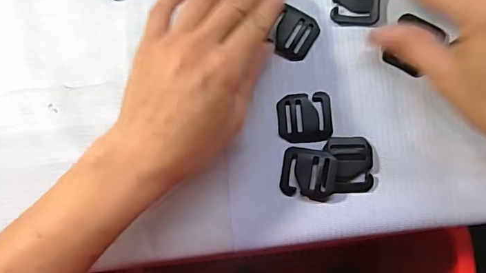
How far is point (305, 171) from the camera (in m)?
0.281
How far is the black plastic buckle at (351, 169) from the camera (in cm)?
28.2
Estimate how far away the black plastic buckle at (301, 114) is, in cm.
29.0
